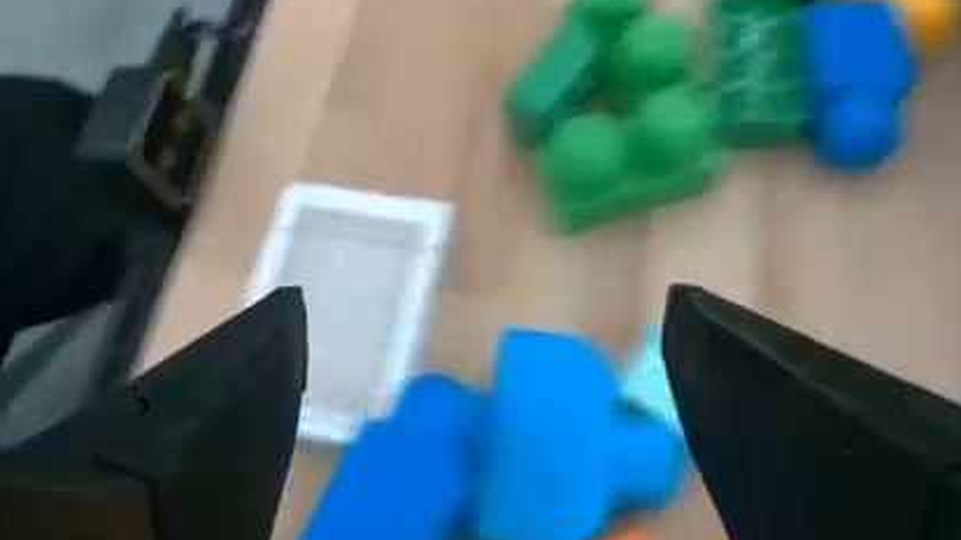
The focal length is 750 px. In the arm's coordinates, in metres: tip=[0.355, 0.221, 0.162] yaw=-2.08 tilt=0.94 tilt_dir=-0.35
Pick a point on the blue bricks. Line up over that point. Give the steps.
Blue bricks: pixel (466, 466)
Where the gripper would land: (543, 486)
Error right in the picture: about -0.019 m
Error up in the picture: about 0.002 m
Picture right, in the arm's axes = (cos(yaw), sin(yaw)) = (cos(-2.08), sin(-2.08)) = (-0.487, -0.873)
Picture up, in the arm's axes = (-sin(yaw), cos(yaw)) = (0.873, -0.487)
Move = error right * picture right + error up * picture up = -0.019 * (-0.487, -0.873) + 0.002 * (0.873, -0.487) = (0.011, 0.016) m
Goal = tip + move = (0.355, 0.221) + (0.011, 0.016) = (0.366, 0.237) m
Distance to move = sqrt(0.011^2 + 0.016^2) = 0.019 m
Already lined up (within 0.02 m)? 0.019 < 0.02, so yes
